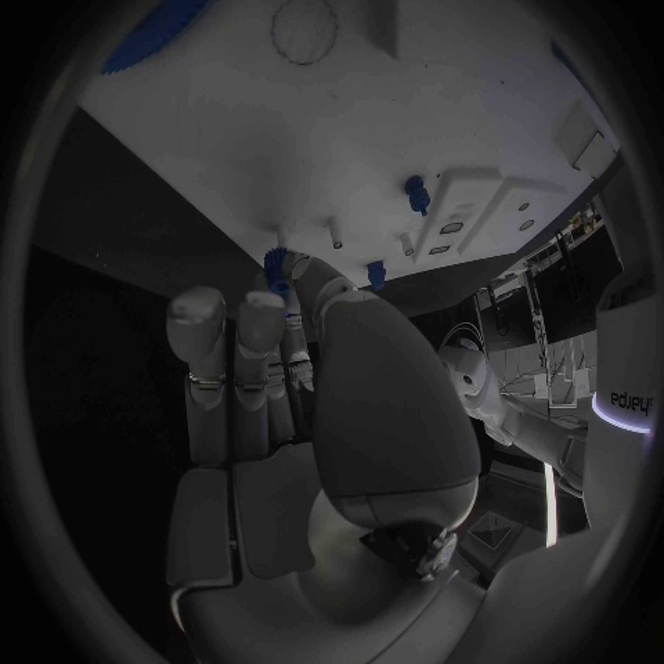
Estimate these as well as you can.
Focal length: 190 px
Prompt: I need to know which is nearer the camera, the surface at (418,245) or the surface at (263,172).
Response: surface at (263,172)

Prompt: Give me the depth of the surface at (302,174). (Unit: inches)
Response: 3.5

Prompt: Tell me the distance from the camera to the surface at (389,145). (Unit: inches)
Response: 3.1

